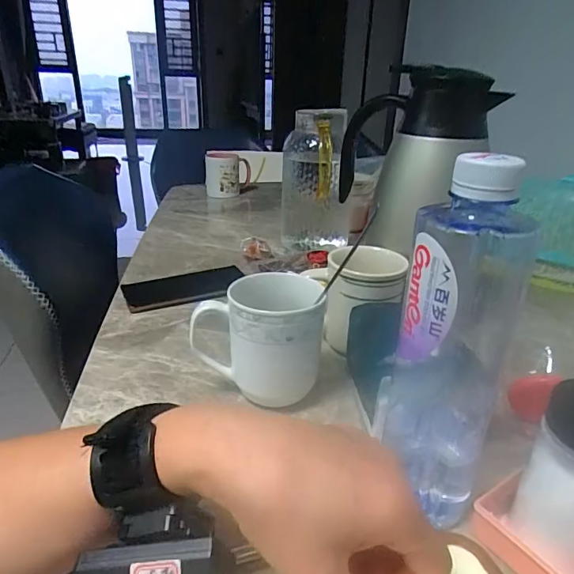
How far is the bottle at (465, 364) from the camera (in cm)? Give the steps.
Edges: (512, 155), (431, 524)
Actual size ≈ 23.2 cm
Size in pixels = √((512 − 431)² + (524 − 155)²) = 378 px
Focal length ≈ 440 px
Depth = focal length × actual size / size in pixels = 440 × 23.2 / 378 = 27.0 cm
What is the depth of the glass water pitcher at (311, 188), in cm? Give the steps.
Edges: (316, 110), (315, 249)
Actual size ≈ 23.3 cm
Size in pixels = √((316 − 315)² + (249 − 110)²) = 139 px
Depth = focal length × actual size / size in pixels = 440 × 23.3 / 139 = 73.8 cm
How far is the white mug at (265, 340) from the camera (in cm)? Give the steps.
Edges: (189, 339), (322, 339)
Actual size ≈ 11.8 cm
Size in pixels = 322 − 189 = 133 px
Depth = focal length × actual size / size in pixels = 440 × 11.8 / 133 = 39.0 cm
